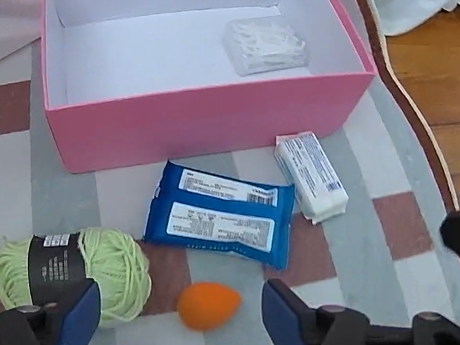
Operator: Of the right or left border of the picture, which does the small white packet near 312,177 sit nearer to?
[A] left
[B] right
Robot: B
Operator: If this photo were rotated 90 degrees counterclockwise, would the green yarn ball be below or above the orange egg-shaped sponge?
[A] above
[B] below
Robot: B
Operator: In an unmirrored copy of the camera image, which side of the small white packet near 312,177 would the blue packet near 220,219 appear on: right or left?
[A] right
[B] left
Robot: B
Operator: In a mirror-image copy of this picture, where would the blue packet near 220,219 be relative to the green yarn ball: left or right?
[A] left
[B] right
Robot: A
